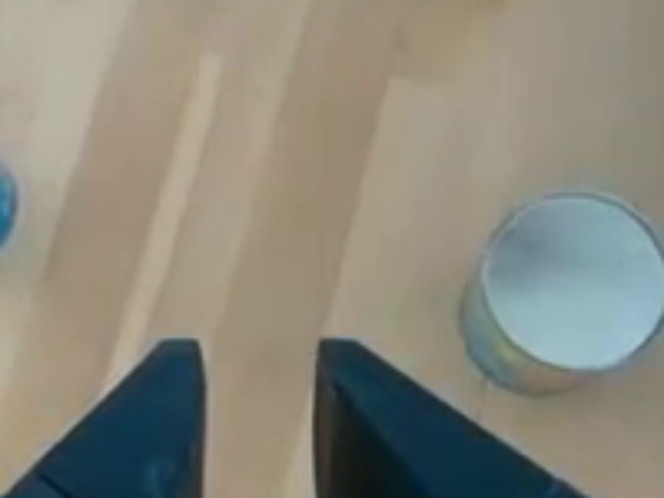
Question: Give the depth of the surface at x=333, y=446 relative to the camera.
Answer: 0.096 m

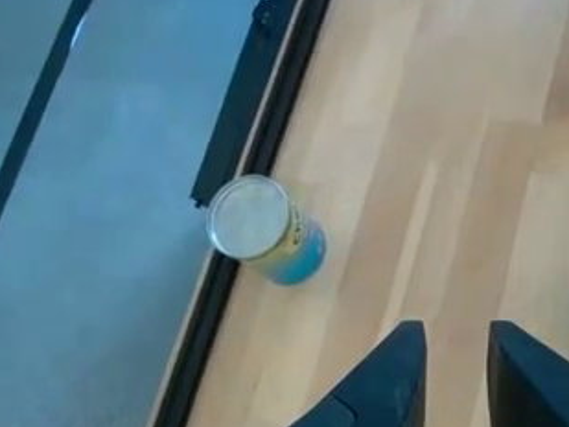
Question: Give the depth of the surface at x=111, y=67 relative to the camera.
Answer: 1.866 m

